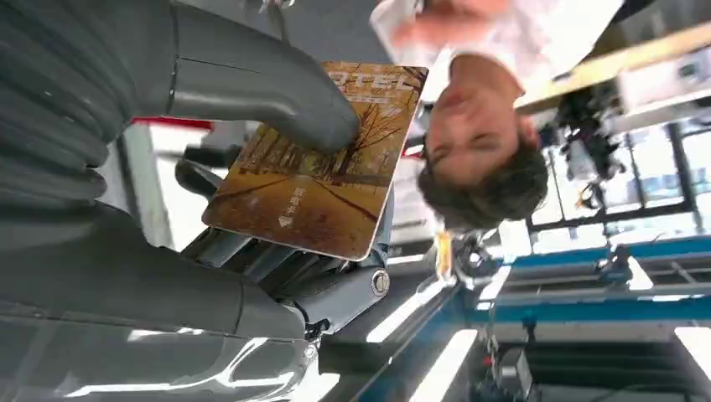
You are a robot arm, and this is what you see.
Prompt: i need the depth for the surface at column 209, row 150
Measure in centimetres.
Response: 118.6 centimetres.

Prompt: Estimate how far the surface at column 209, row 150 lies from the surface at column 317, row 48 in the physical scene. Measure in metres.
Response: 1.782 metres.

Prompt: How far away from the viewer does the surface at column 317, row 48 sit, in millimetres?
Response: 2668 millimetres.

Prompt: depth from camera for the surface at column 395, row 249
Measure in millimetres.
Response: 7327 millimetres.

